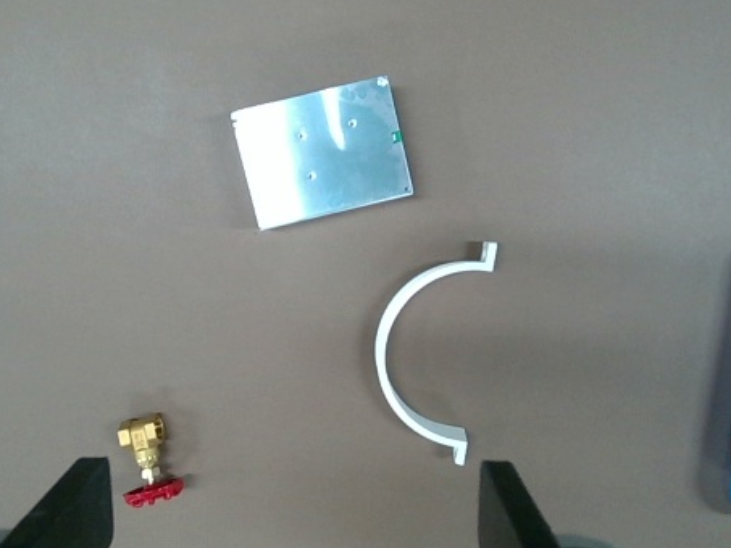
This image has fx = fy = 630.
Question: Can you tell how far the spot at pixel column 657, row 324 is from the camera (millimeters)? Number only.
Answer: 580

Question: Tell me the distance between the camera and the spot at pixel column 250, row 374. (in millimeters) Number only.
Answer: 566

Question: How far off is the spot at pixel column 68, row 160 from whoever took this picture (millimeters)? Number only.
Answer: 530

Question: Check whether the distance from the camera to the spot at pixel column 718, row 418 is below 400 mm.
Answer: no

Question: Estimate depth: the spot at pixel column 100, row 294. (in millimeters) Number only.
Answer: 548

